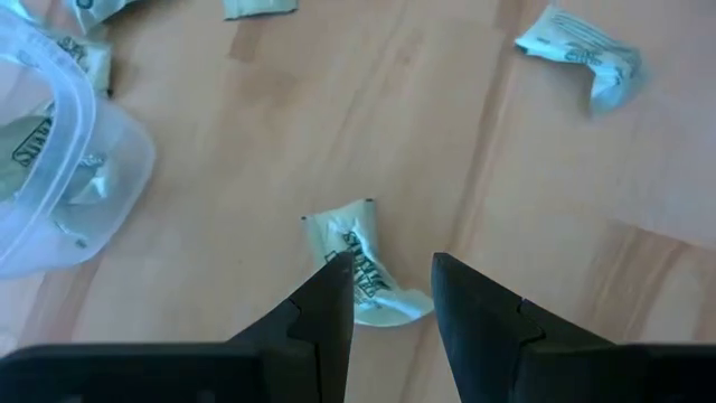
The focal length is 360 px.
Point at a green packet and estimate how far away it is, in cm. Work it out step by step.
Pixel: (388, 306)
Edges: (331, 210), (397, 324)
Apparent span = √((397 − 331)² + (324 − 210)²) = 132 px
Actual span ≈ 5.3 cm
Distance = focal length × actual span / apparent span = 360 × 5.3 / 132 = 14.5 cm
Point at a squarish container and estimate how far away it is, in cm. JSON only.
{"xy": [83, 108], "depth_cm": 11.0}
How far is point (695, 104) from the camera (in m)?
0.148
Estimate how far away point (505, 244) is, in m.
0.147
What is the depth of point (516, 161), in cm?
15.0
